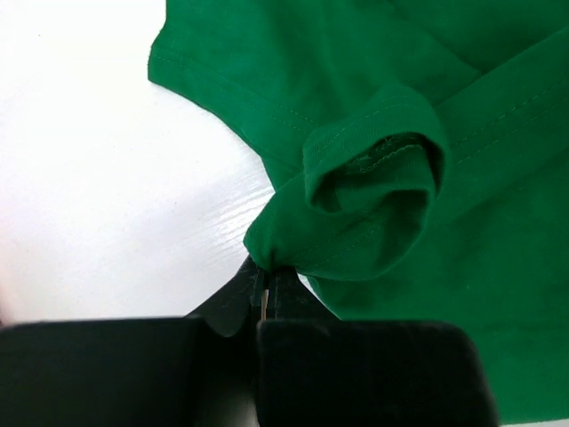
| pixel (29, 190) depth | 0.249 meters |
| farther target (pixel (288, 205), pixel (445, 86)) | pixel (445, 86) |
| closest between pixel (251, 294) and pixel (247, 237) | pixel (251, 294) |
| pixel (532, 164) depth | 0.126 meters |
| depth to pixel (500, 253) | 0.146 meters |
